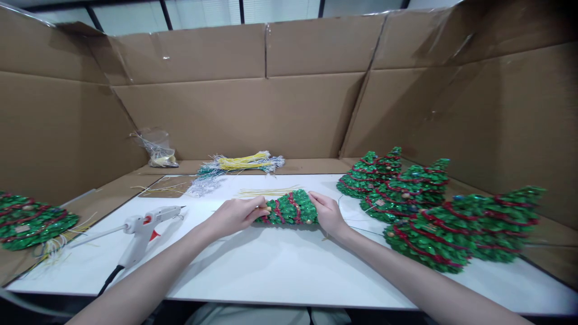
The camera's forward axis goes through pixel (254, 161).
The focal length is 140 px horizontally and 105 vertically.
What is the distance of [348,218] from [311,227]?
101mm

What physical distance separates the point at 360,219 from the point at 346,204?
5.6 cm

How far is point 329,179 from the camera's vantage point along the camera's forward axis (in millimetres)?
514

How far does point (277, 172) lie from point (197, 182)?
0.311m

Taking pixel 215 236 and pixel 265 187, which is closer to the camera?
pixel 215 236

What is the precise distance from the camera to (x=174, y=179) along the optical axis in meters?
0.544

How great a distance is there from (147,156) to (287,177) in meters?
0.681

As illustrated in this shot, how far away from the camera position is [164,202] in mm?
422

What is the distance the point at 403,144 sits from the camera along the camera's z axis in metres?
0.606

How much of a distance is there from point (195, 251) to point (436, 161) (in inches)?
20.86

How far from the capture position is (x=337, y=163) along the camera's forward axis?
2.076 feet

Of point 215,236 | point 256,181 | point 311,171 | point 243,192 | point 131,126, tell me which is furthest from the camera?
point 131,126

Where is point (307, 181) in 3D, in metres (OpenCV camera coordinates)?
(0.186, 0.095, 0.500)

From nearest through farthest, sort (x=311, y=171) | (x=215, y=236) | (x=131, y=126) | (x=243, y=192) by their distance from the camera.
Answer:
(x=215, y=236)
(x=243, y=192)
(x=311, y=171)
(x=131, y=126)

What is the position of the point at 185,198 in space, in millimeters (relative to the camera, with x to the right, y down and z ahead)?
(-214, 152, 437)

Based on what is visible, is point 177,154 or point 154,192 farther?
point 177,154

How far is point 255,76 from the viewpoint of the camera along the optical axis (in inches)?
20.02

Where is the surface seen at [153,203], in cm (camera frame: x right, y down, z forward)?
(-30.0, 16.4, 42.0)

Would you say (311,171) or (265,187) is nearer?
(265,187)

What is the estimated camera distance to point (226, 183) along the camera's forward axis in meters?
0.507

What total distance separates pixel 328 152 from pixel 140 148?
0.889 metres

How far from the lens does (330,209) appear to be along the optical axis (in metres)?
0.259

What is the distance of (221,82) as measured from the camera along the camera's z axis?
1.717ft
